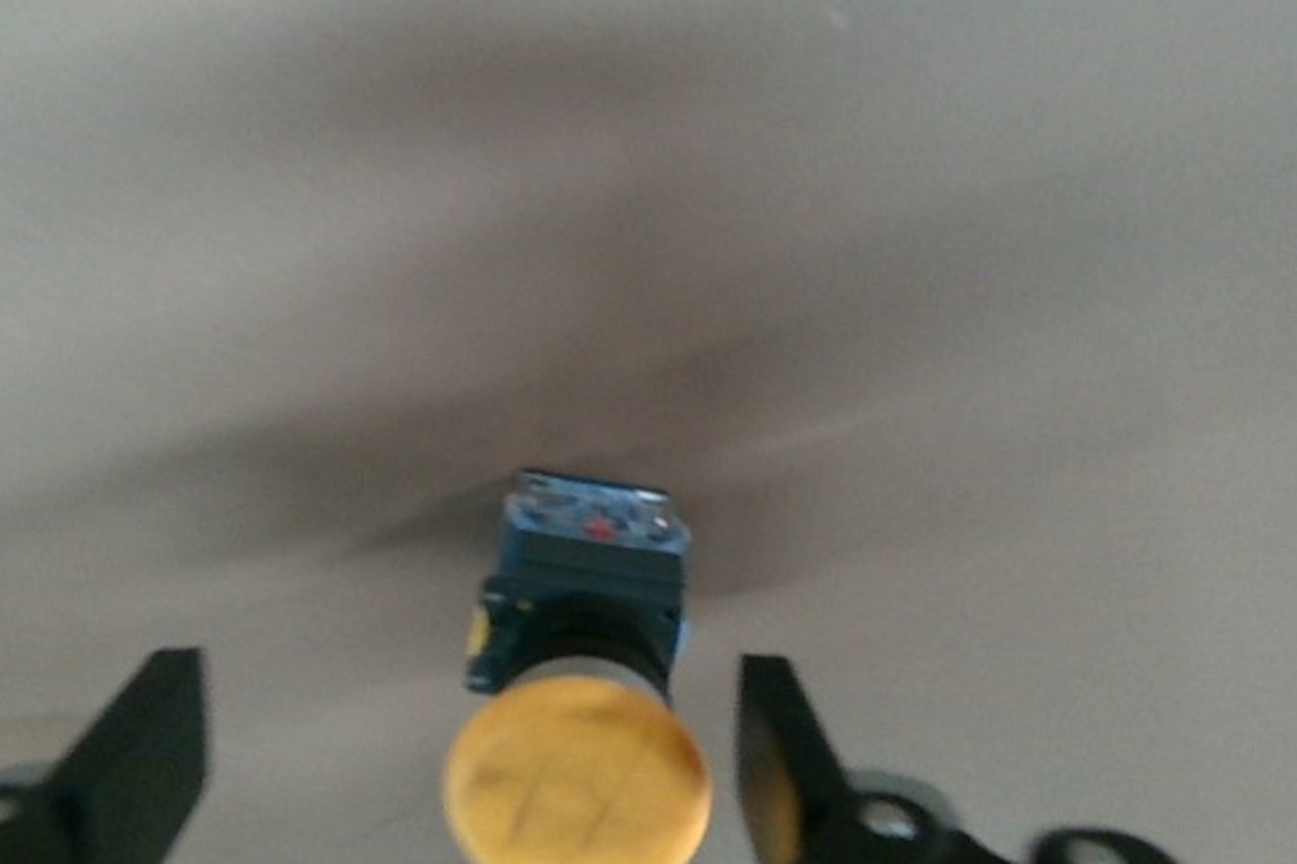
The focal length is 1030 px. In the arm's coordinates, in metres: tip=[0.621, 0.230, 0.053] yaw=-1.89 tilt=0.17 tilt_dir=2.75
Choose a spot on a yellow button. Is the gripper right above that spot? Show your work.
Yellow button: at (580, 777)
Where the gripper would land: (481, 692)
Gap right in the image ≈ 0.016 m
Gap up in the image ≈ 0.000 m
Image right, in the arm's axes = (cos(yaw), sin(yaw)) = (cos(-1.89), sin(-1.89)) = (-0.314, -0.949)
Image up, in the arm's axes = (-sin(yaw), cos(yaw)) = (0.949, -0.314)
Move = gap right × image right + gap up × image up = 0.016 × (-0.314, -0.949) + 0.000 × (0.949, -0.314) = (-0.005, -0.015) m
Goal = tip + move = (0.621, 0.230) + (-0.005, -0.015) = (0.616, 0.215) m
Length of the move = √((-0.005)² + (-0.015)²) = 0.016 m
Lined up (within 0.02 m)? 0.016 < 0.02, so yes
